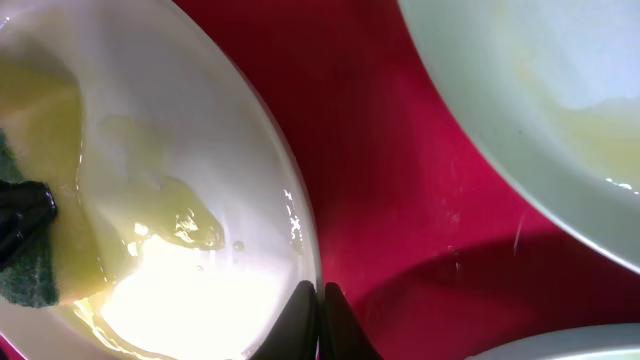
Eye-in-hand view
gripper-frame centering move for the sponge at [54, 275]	left: 116 mm and down: 27 mm
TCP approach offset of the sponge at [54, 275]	39 mm
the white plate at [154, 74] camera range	104 mm
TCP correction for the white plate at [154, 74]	left: 52 mm and up: 59 mm
